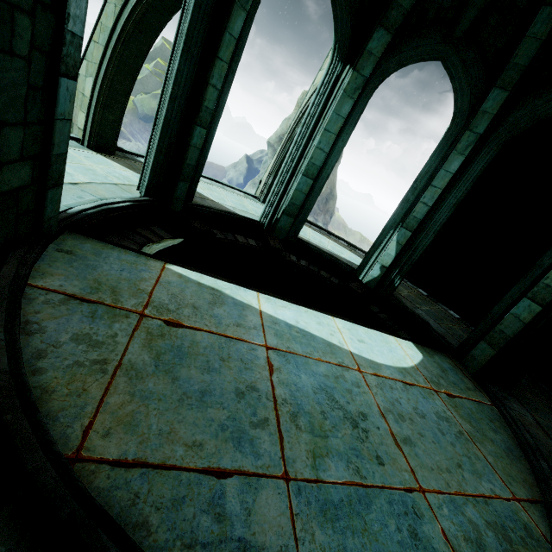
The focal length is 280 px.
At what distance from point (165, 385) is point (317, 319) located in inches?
122

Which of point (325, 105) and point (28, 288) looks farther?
point (325, 105)

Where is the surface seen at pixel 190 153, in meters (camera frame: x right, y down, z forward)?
(-1.84, -2.62, 5.93)

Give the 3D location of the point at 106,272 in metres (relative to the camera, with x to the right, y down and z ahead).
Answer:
(-2.22, -0.05, 3.61)

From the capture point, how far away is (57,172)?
3.23 m

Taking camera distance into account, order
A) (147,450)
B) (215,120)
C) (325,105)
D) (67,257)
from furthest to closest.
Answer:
(325,105) > (215,120) > (67,257) > (147,450)

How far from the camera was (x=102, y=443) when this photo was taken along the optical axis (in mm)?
1999

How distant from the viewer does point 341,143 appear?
762cm

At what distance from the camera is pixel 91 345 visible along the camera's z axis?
262 cm

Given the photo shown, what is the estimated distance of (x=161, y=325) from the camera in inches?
128

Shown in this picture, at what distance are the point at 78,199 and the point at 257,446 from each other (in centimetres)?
490

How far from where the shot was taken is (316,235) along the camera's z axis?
1105cm

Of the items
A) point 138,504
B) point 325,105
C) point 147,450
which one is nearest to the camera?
point 138,504

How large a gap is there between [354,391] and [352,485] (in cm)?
131

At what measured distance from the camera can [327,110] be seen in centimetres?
709

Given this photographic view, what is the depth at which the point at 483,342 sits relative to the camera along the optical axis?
19.7 feet

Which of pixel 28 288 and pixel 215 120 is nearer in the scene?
pixel 28 288

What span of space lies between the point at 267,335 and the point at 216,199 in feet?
20.1

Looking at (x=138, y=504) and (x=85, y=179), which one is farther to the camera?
(x=85, y=179)

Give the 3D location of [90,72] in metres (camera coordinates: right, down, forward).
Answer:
(-4.65, -5.12, 6.93)

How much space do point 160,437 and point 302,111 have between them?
33.5ft

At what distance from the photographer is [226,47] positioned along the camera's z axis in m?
5.19

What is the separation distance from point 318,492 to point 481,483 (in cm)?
245
